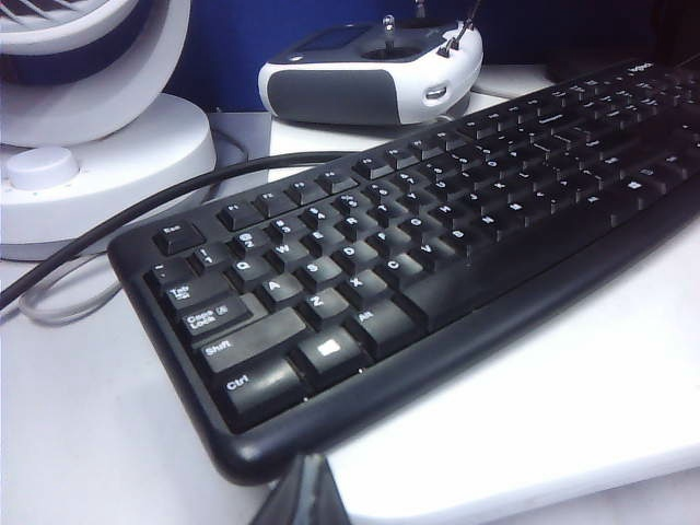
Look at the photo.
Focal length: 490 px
If I drew a straight line from the spot at pixel <551, 476> to the spot at pixel <518, 457>, how long would it be, in centimeters? No need to be exact. 1cm
please estimate depth for the spot at pixel <31, 329>
Measure in centimeters. No need to be exact. 29cm
the depth at the spot at pixel <574, 475>, in centimeters? No need to be exact. 16cm
what depth is the spot at pixel <551, 476> at
Measure in centimeters. No need to be exact. 16cm
Based on this photo, what's the distance between the spot at pixel <45, 490> and the spot at pixel <31, 329>, in centimeters? No need to be exact. 11cm
Could you estimate how far the spot at pixel <518, 457> is from the camera, in centimeters? No need to be exact. 16cm
Between the spot at pixel <574, 475> and the spot at pixel <186, 469>, what's the distance, in centimeters? No need to be exact. 16cm
For the spot at pixel <312, 106> and the spot at pixel <45, 490>, whose distance to the camera is larger? The spot at pixel <312, 106>
